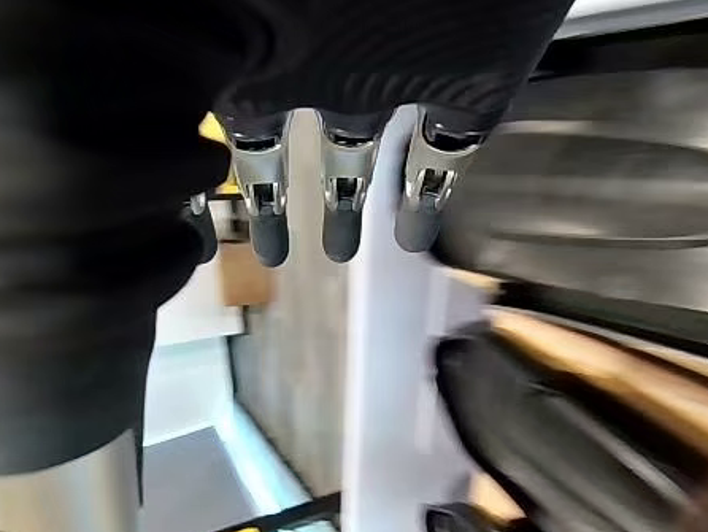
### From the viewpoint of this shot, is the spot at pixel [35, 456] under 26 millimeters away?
No.

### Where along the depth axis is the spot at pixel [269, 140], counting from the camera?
Approx. 135 millimeters.

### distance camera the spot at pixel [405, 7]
Approx. 66 millimeters.

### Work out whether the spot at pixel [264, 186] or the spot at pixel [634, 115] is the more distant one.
The spot at pixel [634, 115].

